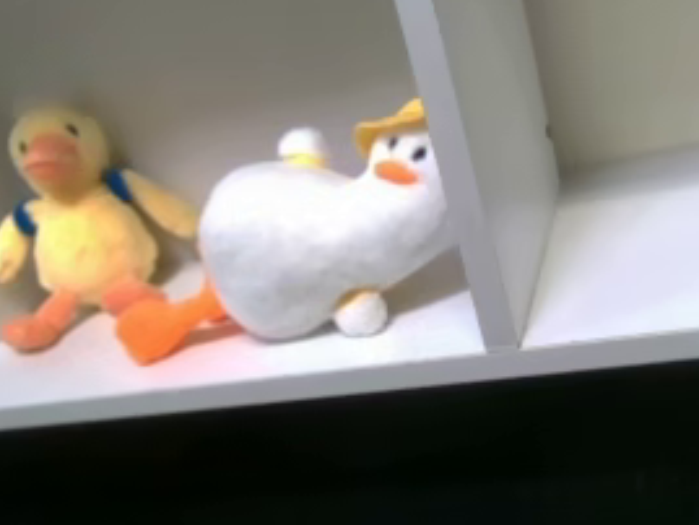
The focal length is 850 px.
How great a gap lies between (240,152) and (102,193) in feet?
0.258

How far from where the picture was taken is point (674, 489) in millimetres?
342

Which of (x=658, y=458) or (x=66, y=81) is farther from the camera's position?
(x=66, y=81)

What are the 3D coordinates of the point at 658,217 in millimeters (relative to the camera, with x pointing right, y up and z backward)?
(144, 21, -387)

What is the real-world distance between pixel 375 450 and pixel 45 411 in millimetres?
161

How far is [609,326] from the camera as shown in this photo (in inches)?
12.12

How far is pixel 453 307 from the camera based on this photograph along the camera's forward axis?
1.167 ft

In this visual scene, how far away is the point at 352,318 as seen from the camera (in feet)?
1.172

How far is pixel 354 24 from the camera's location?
1.483 feet

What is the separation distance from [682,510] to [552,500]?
2.20 inches

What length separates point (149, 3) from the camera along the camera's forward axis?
478mm

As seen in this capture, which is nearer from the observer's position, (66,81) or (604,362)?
(604,362)

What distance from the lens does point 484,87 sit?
1.085ft

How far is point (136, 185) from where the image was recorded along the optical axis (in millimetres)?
495

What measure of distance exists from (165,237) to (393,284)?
0.641 feet

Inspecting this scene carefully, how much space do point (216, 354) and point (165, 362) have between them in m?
0.027

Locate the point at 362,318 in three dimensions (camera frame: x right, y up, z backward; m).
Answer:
(0.006, -0.024, -0.356)

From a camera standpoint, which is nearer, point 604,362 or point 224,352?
point 604,362

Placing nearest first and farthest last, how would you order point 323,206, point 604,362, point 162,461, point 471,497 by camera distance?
point 604,362
point 323,206
point 471,497
point 162,461

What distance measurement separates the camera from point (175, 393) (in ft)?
1.221

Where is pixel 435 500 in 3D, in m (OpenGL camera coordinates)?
(0.040, -0.111, -0.386)

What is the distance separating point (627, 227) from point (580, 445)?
104mm

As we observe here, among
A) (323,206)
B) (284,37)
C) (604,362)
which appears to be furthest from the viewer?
(284,37)
